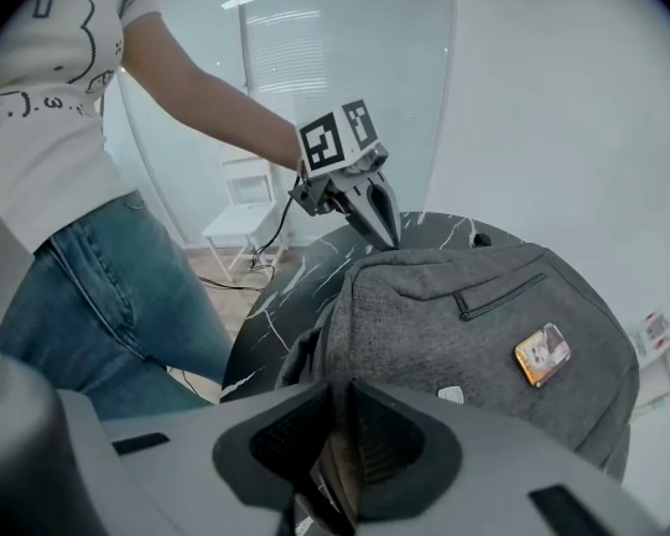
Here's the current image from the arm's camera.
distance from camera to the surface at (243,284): 131.1 centimetres
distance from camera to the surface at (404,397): 7.1 centimetres
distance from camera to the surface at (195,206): 135.2 centimetres
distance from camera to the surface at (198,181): 120.2 centimetres
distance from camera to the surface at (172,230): 154.2 centimetres
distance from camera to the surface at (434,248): 36.4 centimetres
